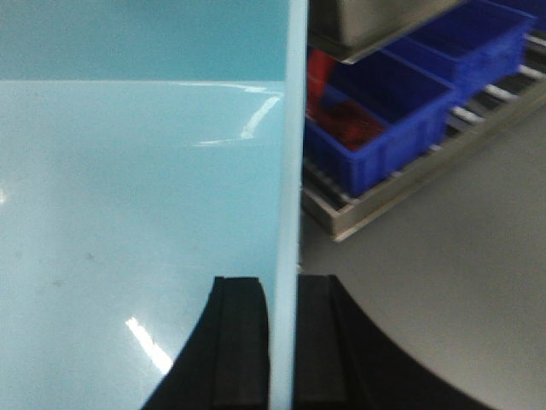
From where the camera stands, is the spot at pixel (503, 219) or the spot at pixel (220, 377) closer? Pretty sure it's the spot at pixel (220, 377).
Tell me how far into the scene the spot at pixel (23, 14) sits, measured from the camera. Its depth is about 22.3cm.
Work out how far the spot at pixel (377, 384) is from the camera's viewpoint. 6.9cm.
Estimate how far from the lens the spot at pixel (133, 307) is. About 19.6cm from the camera.
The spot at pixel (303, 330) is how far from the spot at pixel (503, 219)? 112.5cm or so.
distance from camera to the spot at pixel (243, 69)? Roughly 22.9cm.
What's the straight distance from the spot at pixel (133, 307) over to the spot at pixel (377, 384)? Just about 15.3cm.
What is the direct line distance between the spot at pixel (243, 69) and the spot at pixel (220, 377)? Roughly 18.2cm in a straight line.
